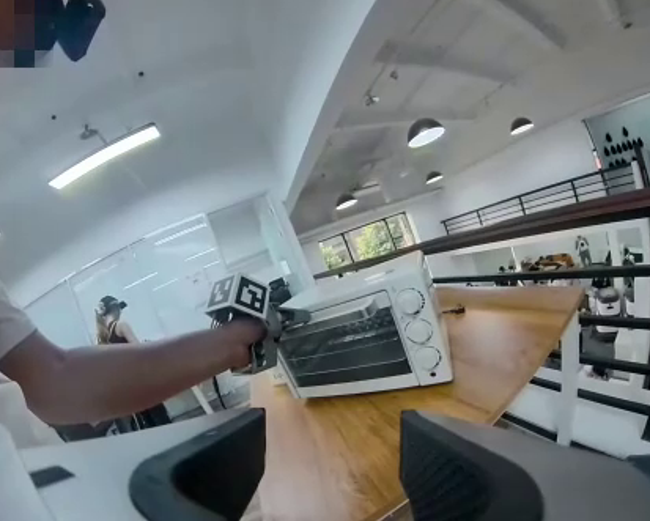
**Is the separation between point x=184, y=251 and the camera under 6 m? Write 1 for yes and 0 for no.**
1

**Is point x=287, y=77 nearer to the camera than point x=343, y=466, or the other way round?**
Point x=343, y=466, I think.

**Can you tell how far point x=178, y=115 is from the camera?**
Estimated at 2.51 m.

